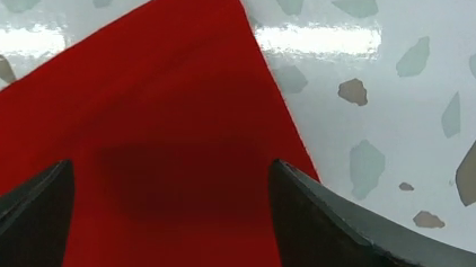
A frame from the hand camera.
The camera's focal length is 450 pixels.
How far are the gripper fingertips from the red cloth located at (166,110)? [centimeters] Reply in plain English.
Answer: Looks like 2.2 cm.
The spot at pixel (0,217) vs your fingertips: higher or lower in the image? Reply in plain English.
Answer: The spot at pixel (0,217) is lower in the image.
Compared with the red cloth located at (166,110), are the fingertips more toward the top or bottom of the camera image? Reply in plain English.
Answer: The fingertips are closer to the bottom edge than the red cloth located at (166,110).
